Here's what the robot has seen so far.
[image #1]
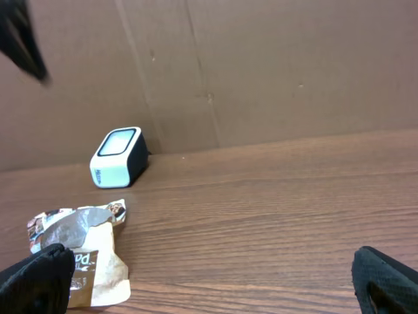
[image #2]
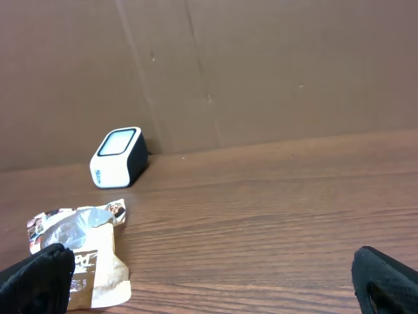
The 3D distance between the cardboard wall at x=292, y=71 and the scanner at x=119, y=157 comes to 38.2cm.
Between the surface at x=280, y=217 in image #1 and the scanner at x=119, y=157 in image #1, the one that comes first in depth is the surface at x=280, y=217 in image #1.
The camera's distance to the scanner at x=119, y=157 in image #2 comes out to 56.9cm.
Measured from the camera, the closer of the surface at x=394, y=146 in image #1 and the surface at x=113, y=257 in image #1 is the surface at x=113, y=257 in image #1.
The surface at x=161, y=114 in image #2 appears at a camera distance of 66.3cm.
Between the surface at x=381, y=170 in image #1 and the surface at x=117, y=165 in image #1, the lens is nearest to the surface at x=381, y=170 in image #1.
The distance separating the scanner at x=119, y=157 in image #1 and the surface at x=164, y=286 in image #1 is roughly 30.9cm.
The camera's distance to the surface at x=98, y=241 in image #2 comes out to 36.0cm.
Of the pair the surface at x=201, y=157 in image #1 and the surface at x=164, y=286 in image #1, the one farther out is the surface at x=201, y=157 in image #1.
